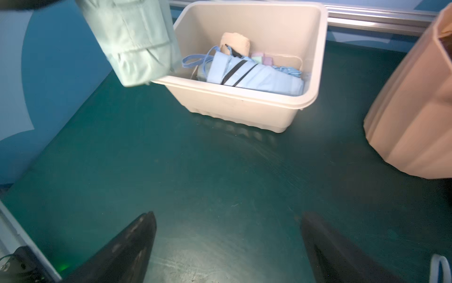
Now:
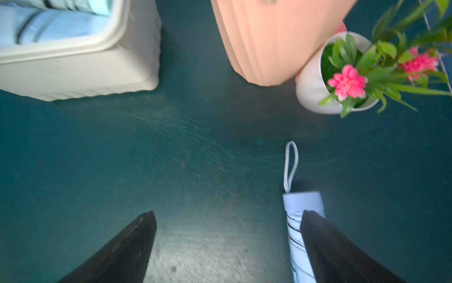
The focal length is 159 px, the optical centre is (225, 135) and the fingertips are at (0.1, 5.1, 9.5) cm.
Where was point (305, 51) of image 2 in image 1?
out of view
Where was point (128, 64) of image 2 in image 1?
[287, 117]
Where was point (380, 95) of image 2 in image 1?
out of view
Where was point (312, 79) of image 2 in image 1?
out of view
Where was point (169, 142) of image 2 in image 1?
[286, 189]
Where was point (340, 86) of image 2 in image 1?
out of view
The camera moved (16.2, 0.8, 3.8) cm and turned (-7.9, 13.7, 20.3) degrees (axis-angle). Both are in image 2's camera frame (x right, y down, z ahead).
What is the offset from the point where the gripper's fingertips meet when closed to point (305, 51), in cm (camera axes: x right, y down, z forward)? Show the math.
In image 1: out of view, so can't triangulate
Depth by eye ≈ 22.1 cm
Right of the camera ≈ 11.1 cm
Down from the camera ≈ -10.8 cm
From the fingertips = (right, down, depth) - fingertips = (11.1, -10.8, 22.1) - (0.1, 5.1, 9.5) = (11.0, -15.9, 12.6) cm
If I closed now, would that point be between the fingertips? no
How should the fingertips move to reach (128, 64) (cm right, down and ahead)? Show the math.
In image 1: (287, 117)
Lens distortion: small
Corrected for the turn = (287, 117) rotated by (7.9, -13.7, -20.3) degrees = (235, 83)
Shift in x = 235 - 128 = 107 px
Pixels from centre = 235 - 225 = 10 px
Depth = (focal length · move right - pixels from centre · move ahead) / shift = (159 · 16.2 - 10 · 3.8) / 107 = (2575.8 - 38) / 107 = 2537.8 / 107 = 23.7 cm
Right of the camera ≈ -14.5 cm
Down from the camera ≈ -9.7 cm
From the fingertips = (right, down, depth) - fingertips = (-14.5, -9.7, 23.7) - (0.1, 5.1, 9.5) = (-14.6, -14.8, 14.2) cm
If I closed now, would that point be between the fingertips? no
